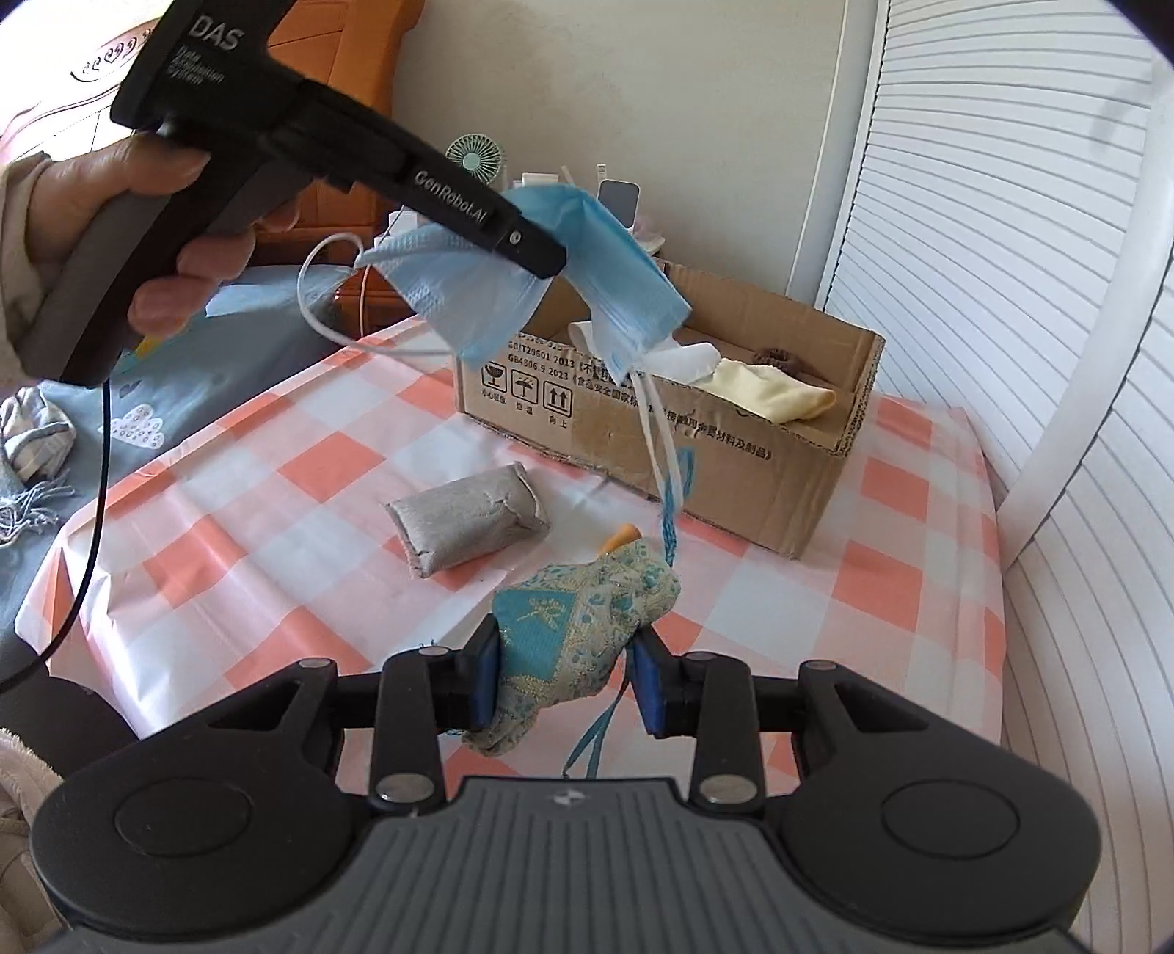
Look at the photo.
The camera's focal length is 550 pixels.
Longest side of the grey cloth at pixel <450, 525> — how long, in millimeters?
Looks like 76 millimeters.

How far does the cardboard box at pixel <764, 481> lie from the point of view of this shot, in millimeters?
It's roughly 271 millimeters from the lens.

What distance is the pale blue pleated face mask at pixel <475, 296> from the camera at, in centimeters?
20.9 centimeters, roughly.

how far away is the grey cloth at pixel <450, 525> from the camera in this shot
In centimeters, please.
Approximately 27.5 centimeters.

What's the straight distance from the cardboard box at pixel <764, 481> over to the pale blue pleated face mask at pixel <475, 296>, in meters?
roughly 0.168 meters

